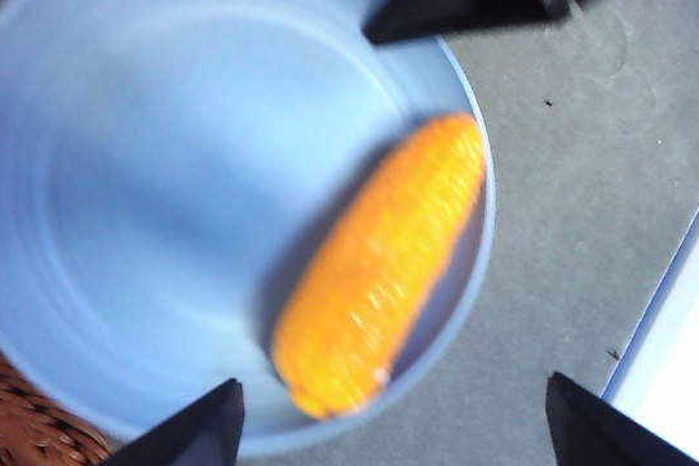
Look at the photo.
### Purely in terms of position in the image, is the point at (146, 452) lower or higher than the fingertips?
lower

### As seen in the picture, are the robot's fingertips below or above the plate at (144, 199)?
below

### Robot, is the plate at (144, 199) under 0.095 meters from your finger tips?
no

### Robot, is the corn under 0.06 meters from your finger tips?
no

